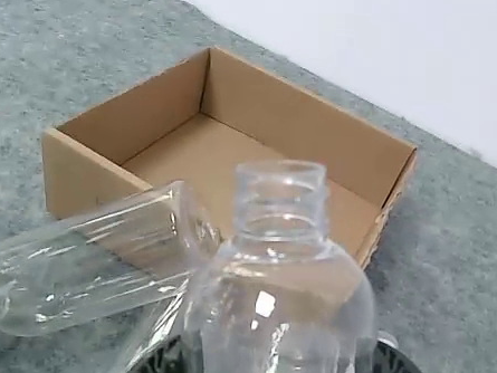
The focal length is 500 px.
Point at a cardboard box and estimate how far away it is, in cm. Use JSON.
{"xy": [213, 112], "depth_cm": 40.4}
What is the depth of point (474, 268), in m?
0.353
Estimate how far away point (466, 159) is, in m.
0.459
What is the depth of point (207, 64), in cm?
38.1
